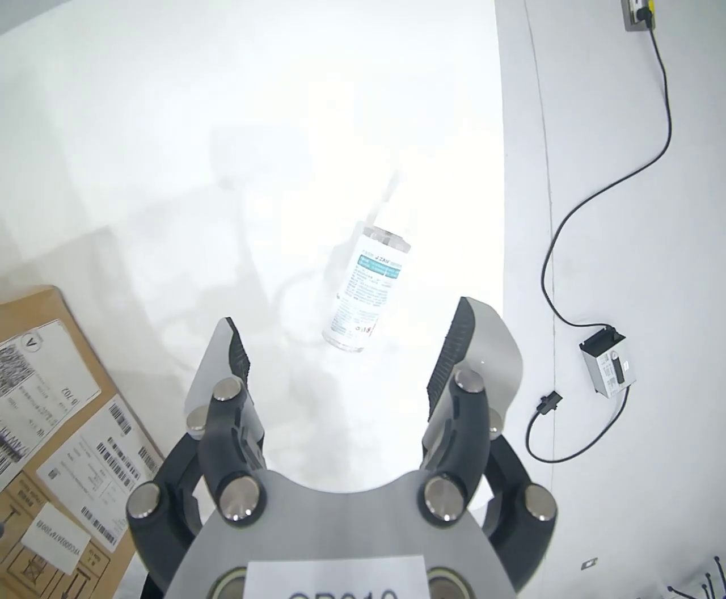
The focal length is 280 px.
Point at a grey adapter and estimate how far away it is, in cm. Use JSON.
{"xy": [607, 363], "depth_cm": 94.5}
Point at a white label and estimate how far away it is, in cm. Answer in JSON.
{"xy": [368, 290], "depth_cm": 20.3}
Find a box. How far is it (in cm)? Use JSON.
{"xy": [56, 397], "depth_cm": 19.6}
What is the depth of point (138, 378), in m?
0.26
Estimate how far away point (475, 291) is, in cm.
25.1
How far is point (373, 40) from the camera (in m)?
0.18
